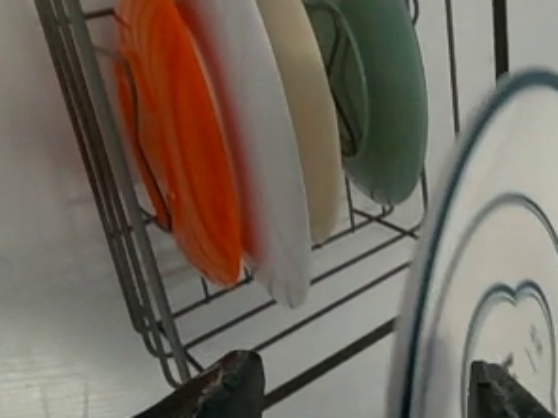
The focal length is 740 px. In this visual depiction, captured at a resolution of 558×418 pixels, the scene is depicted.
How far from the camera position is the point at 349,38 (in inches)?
15.64

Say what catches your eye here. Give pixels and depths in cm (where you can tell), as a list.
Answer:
- green plate [372, 59]: 38.8 cm
- orange plate [174, 115]: 30.5 cm
- dish rack [70, 76]: 40.2 cm
- cream plate [296, 95]
- white plate [240, 115]: 29.2 cm

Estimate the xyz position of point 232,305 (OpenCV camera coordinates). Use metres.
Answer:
(-0.030, 0.063, 0.491)

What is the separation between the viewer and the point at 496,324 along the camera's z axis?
0.621 feet

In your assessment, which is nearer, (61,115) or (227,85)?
(227,85)

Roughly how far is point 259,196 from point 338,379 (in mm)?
303

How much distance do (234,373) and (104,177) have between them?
0.31 metres

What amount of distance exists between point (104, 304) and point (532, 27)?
0.42 m

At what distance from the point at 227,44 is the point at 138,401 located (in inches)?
10.15

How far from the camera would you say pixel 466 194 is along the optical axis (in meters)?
0.16

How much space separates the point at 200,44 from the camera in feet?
0.99

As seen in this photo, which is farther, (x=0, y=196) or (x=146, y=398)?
(x=146, y=398)

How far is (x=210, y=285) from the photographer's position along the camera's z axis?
47.7cm

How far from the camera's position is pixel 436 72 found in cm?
55.6

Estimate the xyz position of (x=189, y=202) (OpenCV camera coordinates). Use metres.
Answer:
(-0.036, -0.003, 0.318)

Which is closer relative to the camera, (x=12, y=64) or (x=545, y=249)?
(x=545, y=249)

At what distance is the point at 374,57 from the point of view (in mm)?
388

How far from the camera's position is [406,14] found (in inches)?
14.53
